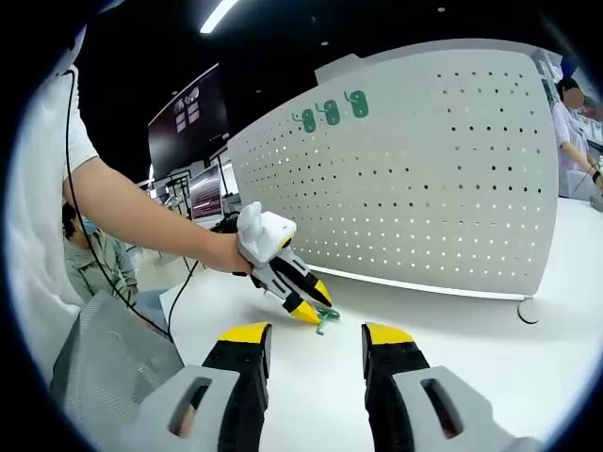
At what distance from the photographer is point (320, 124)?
0.306 meters

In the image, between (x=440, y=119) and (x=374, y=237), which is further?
(x=374, y=237)

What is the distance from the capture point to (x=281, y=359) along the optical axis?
0.778 ft

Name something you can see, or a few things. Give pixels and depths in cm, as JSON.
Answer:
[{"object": "pegboard", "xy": [433, 179], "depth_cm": 23.0}, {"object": "hook assembly", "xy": [324, 315], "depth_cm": 30.1}]

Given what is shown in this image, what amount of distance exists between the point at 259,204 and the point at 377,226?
0.190 meters

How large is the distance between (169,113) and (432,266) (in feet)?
3.715

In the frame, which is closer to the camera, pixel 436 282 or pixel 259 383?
pixel 259 383

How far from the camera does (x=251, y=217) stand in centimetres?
25.0

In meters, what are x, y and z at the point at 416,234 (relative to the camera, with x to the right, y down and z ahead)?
(0.160, 0.003, 0.278)

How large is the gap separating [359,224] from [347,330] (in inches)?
7.03

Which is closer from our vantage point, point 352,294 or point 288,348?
point 288,348

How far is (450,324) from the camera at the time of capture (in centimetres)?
21.1

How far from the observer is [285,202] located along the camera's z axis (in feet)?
1.451

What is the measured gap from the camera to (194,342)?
282mm

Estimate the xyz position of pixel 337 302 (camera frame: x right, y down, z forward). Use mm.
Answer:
(44, 125, 336)

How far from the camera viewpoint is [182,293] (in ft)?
1.548

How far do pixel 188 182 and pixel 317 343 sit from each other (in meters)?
1.071

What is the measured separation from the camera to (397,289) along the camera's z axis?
32.6cm
